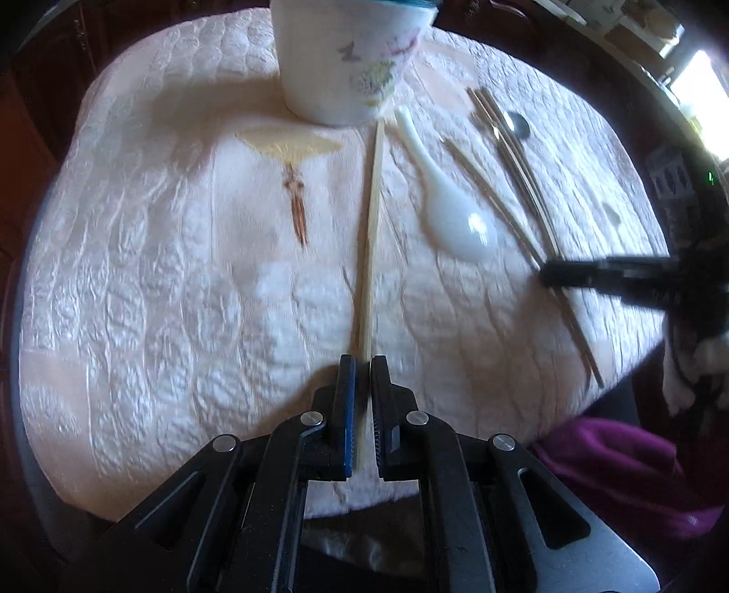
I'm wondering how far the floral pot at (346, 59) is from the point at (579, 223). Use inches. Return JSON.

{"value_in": 10.8}

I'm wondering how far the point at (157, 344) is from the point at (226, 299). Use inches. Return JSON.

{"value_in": 1.9}

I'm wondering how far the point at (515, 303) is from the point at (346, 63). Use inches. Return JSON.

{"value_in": 8.0}

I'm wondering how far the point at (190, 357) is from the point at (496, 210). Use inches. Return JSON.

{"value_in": 9.2}

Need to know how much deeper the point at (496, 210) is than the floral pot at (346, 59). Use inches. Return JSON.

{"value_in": 2.4}

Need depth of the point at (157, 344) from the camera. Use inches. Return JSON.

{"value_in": 4.8}

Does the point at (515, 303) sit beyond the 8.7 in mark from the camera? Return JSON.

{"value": false}

